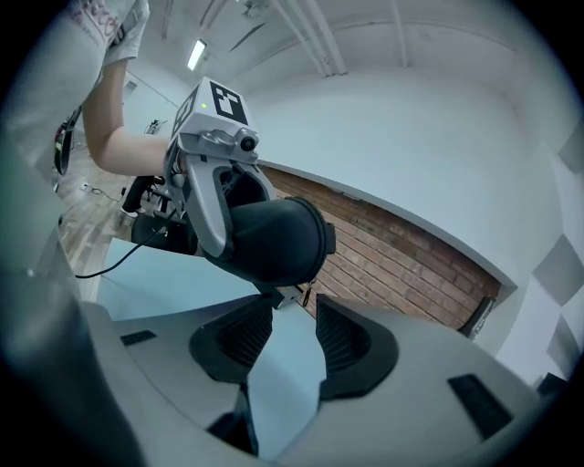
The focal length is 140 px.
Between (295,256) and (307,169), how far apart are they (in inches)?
32.90

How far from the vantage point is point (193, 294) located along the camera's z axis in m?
0.397

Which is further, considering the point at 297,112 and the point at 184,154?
the point at 297,112

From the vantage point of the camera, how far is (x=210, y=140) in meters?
0.121

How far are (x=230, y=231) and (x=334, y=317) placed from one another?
10.0 cm

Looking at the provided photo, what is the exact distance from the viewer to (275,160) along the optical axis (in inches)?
40.01

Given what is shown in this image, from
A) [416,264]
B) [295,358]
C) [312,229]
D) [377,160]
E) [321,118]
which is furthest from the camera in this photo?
[321,118]

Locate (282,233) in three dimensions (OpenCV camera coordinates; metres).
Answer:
(-0.007, 0.002, 0.104)

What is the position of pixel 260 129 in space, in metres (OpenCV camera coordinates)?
(-0.343, -1.089, 1.281)

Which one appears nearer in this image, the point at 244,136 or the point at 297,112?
the point at 244,136

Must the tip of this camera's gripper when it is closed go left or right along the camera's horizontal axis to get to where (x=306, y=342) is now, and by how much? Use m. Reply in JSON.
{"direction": "right", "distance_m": 0.064}

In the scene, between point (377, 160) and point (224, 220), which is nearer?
point (224, 220)

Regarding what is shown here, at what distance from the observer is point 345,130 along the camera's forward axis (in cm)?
75.3

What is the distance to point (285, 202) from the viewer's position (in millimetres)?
106

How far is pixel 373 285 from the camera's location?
0.574 meters

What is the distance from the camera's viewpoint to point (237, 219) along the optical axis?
0.116 metres

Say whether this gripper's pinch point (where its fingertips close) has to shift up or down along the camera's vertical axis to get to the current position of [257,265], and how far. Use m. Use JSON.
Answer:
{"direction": "up", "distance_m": 0.024}

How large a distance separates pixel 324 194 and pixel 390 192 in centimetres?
39.7

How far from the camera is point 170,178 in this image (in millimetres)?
126

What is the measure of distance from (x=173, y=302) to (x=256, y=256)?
1.451 ft

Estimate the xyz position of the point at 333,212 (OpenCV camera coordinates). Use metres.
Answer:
(0.241, -0.103, 0.785)

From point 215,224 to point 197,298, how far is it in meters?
0.454

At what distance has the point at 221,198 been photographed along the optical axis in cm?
11.8

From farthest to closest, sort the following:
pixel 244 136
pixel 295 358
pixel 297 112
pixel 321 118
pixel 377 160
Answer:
pixel 297 112 > pixel 321 118 > pixel 377 160 > pixel 295 358 > pixel 244 136

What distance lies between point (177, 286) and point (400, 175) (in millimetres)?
1029

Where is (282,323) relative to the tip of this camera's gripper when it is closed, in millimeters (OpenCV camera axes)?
(-34, 336, 408)

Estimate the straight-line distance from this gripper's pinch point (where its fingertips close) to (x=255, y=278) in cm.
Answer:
2.9
